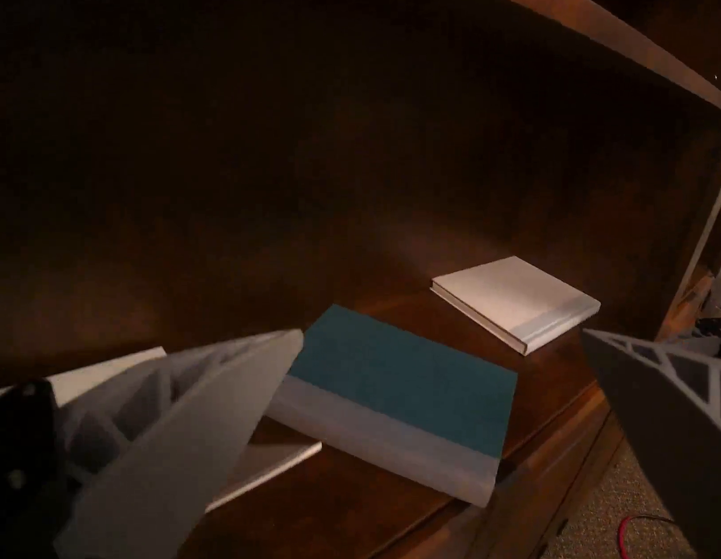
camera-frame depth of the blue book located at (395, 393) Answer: 0.449 meters
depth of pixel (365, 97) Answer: 0.465 meters
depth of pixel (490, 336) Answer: 0.613 meters
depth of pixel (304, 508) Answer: 0.366 meters
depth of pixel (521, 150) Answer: 0.686 meters
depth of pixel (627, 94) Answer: 0.583 meters
